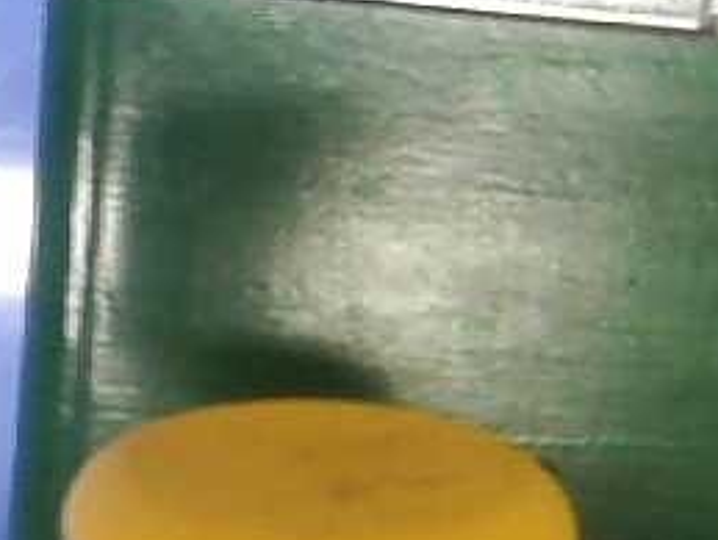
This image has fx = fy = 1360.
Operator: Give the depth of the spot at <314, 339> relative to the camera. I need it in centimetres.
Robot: Roughly 16.4 cm.
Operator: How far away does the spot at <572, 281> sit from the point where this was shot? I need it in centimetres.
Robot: Roughly 16.7 cm.
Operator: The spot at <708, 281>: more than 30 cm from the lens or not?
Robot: No.
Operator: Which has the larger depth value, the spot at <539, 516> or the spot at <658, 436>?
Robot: The spot at <658, 436>.
